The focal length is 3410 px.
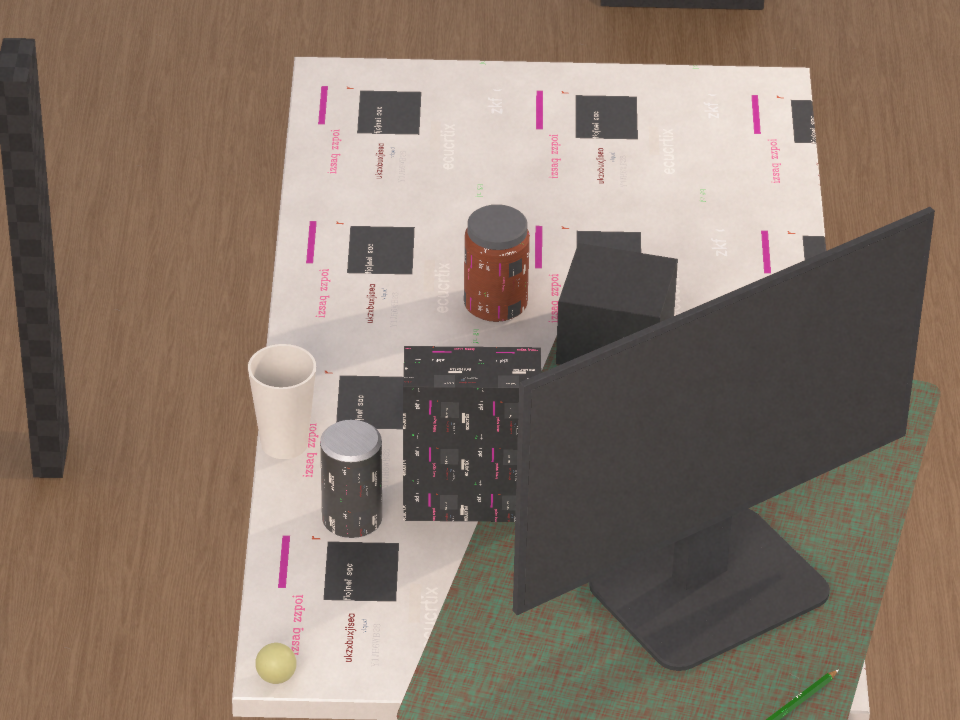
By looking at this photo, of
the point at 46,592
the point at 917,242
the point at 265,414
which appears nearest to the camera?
the point at 917,242

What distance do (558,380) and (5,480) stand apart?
1955 mm

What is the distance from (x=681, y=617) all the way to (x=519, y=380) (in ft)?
1.00

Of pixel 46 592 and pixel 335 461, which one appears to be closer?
pixel 335 461

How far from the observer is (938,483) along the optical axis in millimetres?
5112

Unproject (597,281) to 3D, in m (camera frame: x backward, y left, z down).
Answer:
(-3.899, -0.134, -0.090)

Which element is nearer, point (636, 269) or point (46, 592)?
point (636, 269)

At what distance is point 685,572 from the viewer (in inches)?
143.05

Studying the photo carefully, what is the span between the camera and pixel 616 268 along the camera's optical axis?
3.92 meters

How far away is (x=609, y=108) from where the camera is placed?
14.127 feet

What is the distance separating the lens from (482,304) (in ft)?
13.03

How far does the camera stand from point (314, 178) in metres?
4.19

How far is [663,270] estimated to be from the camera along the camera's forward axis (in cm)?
391.6

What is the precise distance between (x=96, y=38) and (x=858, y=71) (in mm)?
1322

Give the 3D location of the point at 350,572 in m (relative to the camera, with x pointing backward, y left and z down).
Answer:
(-3.675, 0.139, 0.229)

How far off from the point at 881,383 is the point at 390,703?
0.62 m

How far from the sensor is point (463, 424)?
3.64 m
